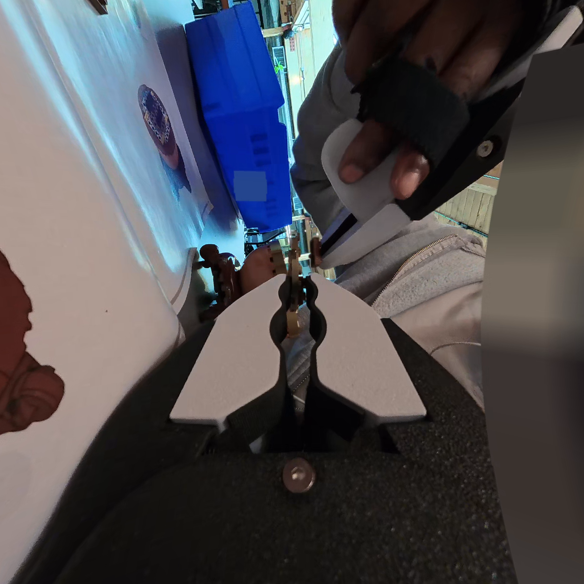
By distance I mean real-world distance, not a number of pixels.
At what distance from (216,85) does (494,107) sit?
36.1cm

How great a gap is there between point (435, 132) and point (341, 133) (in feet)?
0.135

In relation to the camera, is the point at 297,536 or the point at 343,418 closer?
the point at 297,536

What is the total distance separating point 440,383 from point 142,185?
5.90 inches

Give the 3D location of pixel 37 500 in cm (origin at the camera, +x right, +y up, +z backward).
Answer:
(-4.8, -4.0, -5.0)

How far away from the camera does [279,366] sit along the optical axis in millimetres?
77

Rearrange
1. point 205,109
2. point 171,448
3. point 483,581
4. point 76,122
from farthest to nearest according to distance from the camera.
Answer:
point 205,109 → point 76,122 → point 171,448 → point 483,581

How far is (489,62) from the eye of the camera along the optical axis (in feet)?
0.334

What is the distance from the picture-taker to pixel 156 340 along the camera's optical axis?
98 mm

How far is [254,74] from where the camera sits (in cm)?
34.2

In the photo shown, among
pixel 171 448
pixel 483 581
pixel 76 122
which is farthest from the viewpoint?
pixel 76 122

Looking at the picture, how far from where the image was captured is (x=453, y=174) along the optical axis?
0.108 meters

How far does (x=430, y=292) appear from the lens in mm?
291

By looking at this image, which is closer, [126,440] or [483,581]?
[483,581]

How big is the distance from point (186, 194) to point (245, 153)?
229 mm

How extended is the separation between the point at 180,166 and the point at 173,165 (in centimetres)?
2.2

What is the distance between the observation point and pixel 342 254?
5.66 inches

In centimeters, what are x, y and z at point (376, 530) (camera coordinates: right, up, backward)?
(1.4, -3.9, -4.2)

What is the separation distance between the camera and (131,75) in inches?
5.84

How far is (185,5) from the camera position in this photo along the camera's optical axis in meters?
0.455

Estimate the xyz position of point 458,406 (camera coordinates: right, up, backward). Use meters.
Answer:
(0.042, -0.029, -0.064)

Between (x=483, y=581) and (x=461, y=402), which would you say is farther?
(x=461, y=402)

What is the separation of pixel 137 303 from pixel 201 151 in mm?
285
